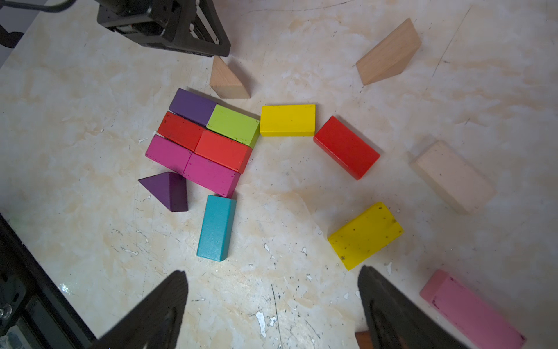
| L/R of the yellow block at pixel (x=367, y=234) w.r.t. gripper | right |
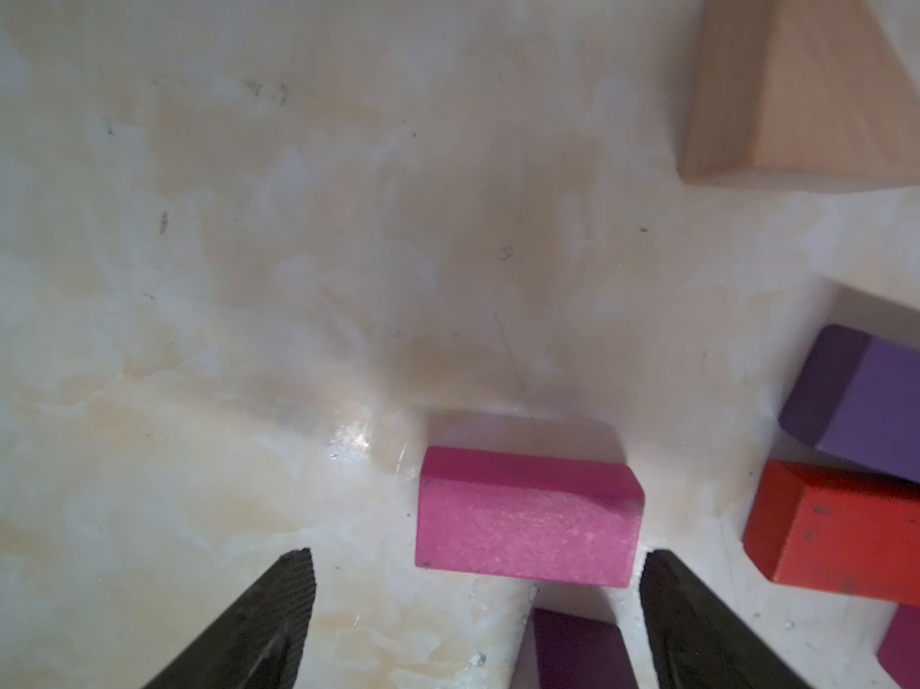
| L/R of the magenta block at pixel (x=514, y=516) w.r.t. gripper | right |
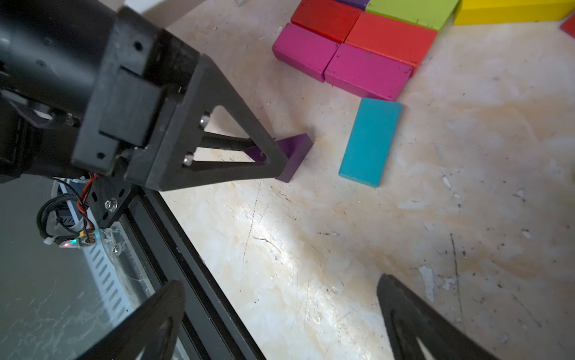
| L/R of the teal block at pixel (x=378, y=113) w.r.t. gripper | right |
